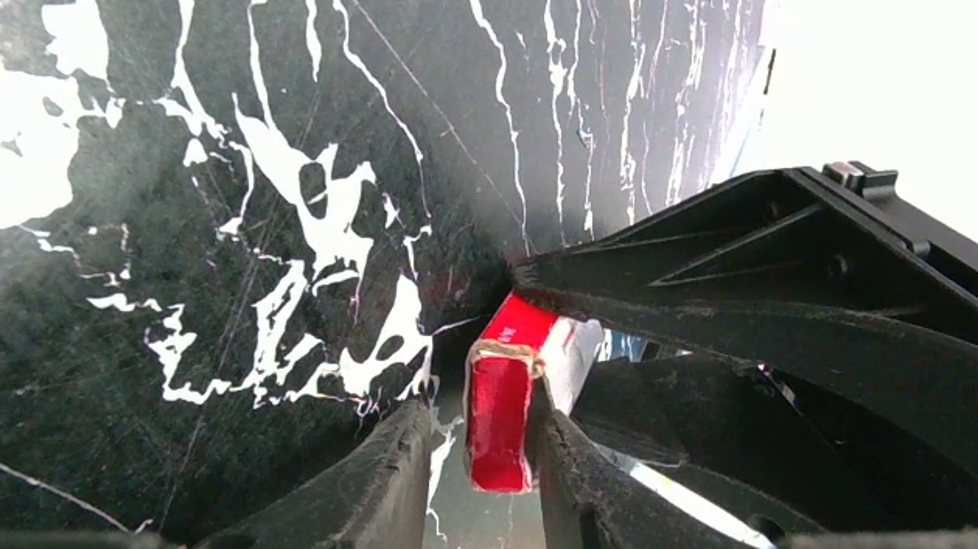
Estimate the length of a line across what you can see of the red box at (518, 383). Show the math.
Real span ≈ 4.5 cm
Edges: (473, 483), (551, 314)
Span in the image = √((551 − 473)² + (483 − 314)²) = 186 px
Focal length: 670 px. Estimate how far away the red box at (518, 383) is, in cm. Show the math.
Depth = focal length × real span ÷ span in the image = 670 × 4.5 ÷ 186 = 16.2 cm
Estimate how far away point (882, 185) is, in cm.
17.3
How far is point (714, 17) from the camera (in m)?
0.360
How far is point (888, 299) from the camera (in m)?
0.146
